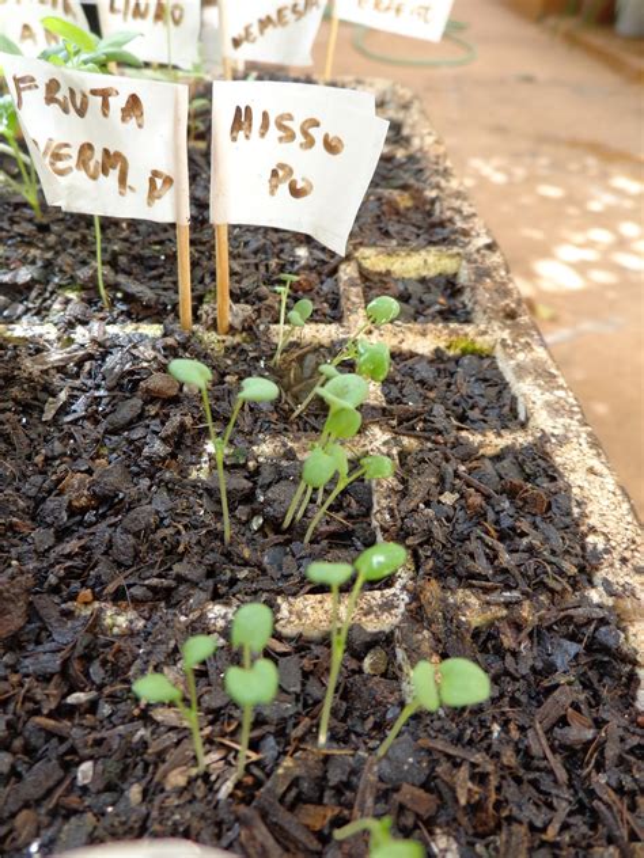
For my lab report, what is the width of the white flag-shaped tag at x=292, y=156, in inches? Looks like 1.4 in.
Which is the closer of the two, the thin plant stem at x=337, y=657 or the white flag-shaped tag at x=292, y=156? The thin plant stem is closer.
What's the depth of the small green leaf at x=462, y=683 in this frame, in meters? 0.174 m.
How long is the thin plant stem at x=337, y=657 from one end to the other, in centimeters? around 2.9 cm
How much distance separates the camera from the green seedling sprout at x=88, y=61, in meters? 0.248 m.
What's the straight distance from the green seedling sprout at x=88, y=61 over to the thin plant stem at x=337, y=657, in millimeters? Estimated: 147 mm.
